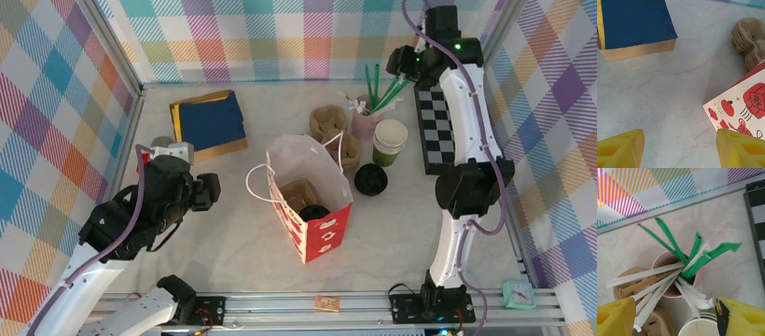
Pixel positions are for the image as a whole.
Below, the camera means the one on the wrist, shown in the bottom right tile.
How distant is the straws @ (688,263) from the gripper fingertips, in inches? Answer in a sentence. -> The distance separating the straws @ (688,263) from the fingertips is 7.0 inches.
